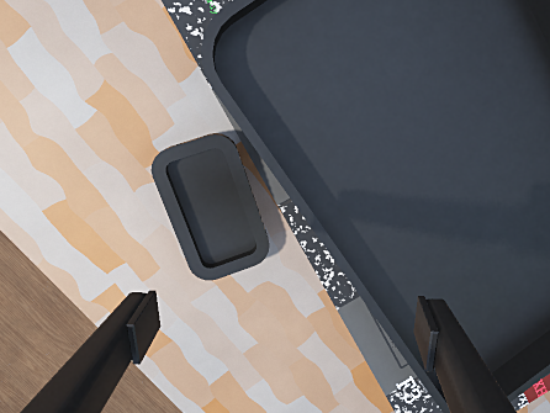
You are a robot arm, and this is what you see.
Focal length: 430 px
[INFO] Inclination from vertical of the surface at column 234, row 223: 90 degrees
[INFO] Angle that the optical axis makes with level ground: 76 degrees
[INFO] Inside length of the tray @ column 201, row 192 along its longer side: 7 cm
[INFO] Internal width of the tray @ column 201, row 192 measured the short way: 4 cm
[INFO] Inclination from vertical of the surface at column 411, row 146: 90 degrees
